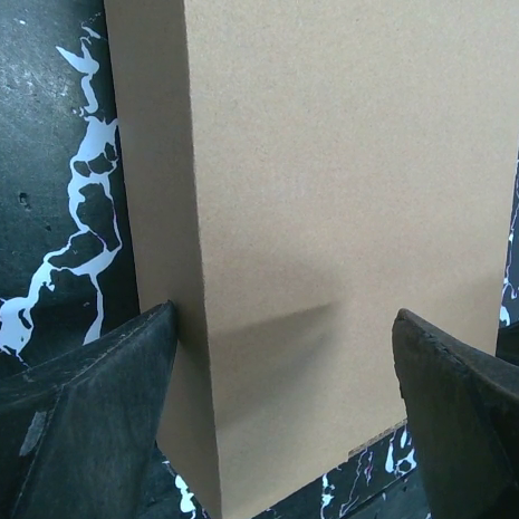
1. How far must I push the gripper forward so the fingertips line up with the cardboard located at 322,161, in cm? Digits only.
3.5
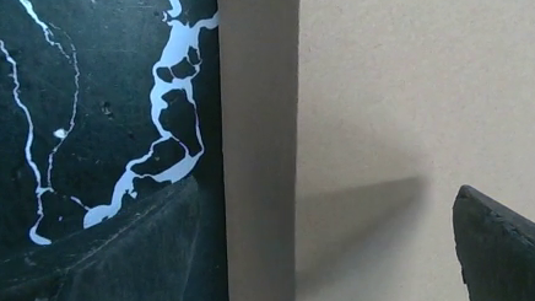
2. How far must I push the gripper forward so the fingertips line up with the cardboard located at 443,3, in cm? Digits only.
3.9
